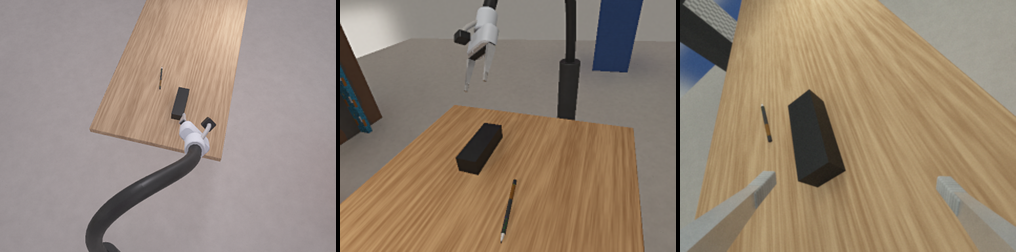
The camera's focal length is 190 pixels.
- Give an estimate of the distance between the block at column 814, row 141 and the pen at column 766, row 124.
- About 19.5 cm.
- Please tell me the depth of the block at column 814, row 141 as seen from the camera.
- About 25.6 cm.
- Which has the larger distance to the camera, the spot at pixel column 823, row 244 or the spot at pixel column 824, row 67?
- The spot at pixel column 824, row 67.
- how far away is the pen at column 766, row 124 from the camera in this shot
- About 40.3 cm.
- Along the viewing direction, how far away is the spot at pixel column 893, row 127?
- About 24.6 cm.
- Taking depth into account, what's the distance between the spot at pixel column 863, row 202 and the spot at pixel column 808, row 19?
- About 53.0 cm.
